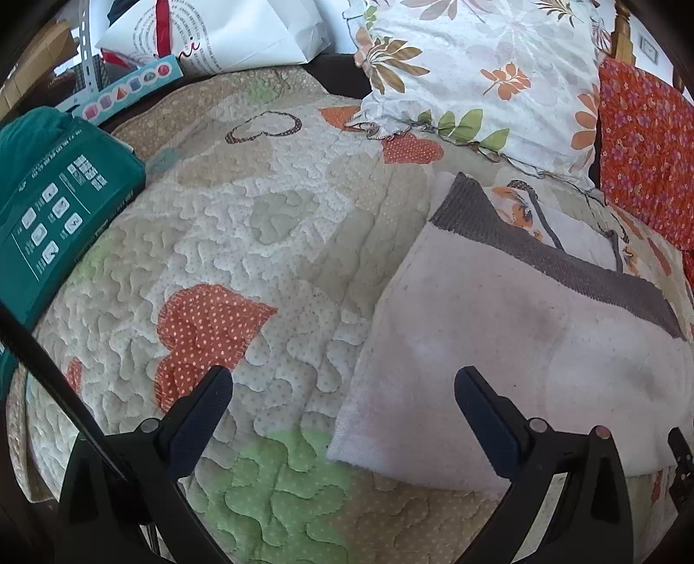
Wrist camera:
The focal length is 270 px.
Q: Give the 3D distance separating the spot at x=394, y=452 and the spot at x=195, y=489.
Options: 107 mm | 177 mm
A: 107 mm
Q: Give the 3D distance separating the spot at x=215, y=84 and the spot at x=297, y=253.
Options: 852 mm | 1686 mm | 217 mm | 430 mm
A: 430 mm
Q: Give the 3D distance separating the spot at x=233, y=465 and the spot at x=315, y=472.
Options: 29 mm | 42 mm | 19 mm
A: 42 mm
